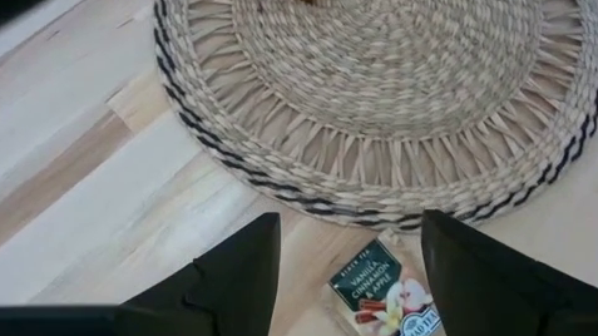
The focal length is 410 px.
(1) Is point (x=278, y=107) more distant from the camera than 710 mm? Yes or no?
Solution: no
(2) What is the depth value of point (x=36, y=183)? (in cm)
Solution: It's about 29.2 cm away.
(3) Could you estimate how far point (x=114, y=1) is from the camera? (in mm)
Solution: It's about 340 mm away.
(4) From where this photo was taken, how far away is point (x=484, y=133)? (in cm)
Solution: Looks like 28.8 cm.
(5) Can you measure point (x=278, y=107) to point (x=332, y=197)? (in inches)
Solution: They're about 3.1 in apart.
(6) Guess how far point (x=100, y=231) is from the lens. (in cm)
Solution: The camera is 27.9 cm from point (x=100, y=231).
